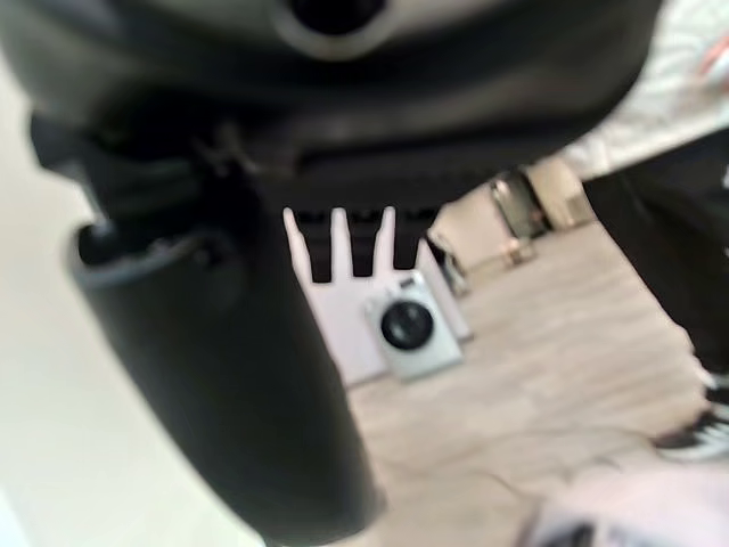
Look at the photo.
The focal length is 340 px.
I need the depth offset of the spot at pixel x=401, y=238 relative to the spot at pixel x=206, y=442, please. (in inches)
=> 1.5
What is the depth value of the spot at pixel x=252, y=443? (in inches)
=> 3.3
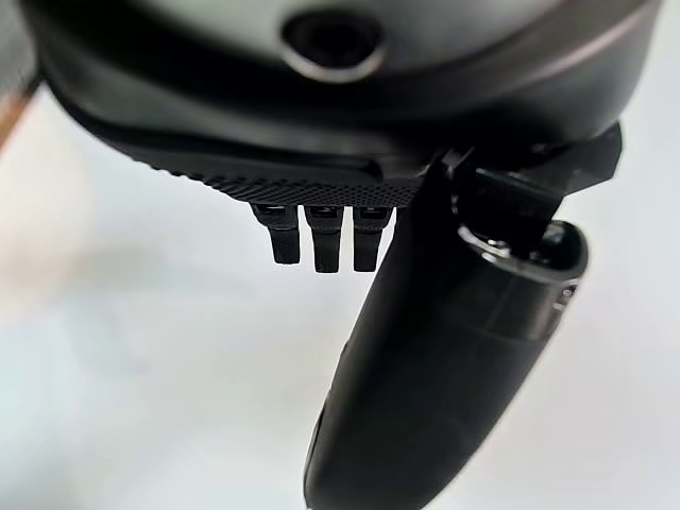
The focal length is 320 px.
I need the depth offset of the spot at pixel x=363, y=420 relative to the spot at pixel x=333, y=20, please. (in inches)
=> 1.0
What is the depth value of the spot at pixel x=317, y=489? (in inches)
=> 3.1
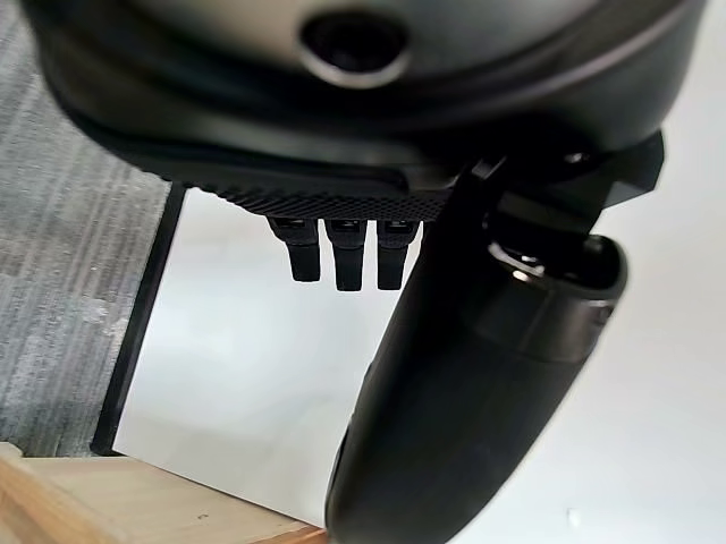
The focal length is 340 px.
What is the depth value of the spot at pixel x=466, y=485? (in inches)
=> 2.6
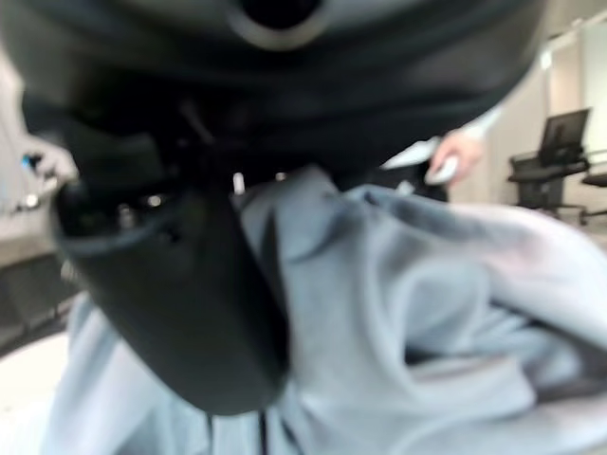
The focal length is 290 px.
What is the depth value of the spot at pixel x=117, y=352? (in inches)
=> 3.3
